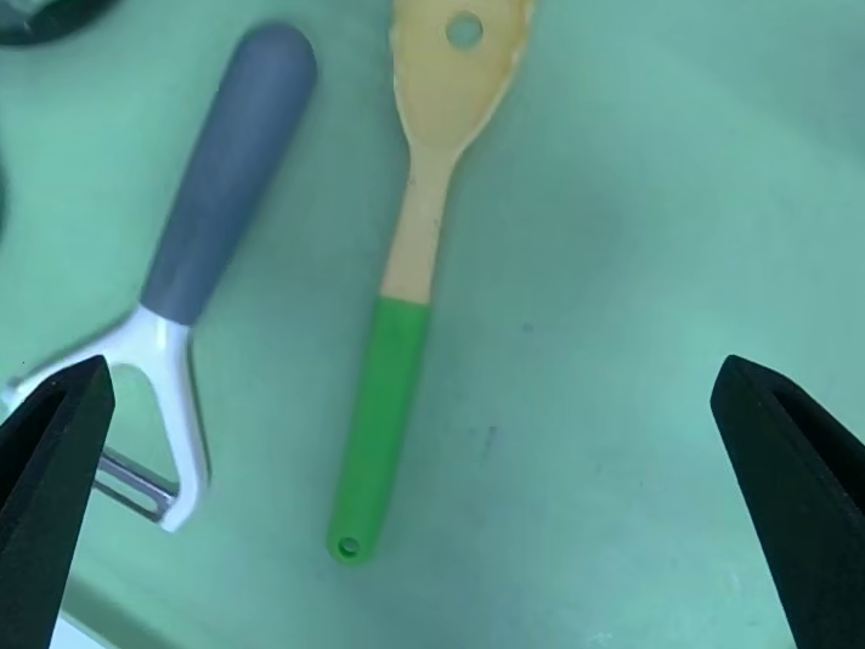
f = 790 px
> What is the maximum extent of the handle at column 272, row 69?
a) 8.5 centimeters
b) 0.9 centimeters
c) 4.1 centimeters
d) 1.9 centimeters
a
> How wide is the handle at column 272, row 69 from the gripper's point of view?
2.2 centimeters
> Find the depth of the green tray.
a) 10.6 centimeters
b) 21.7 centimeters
b
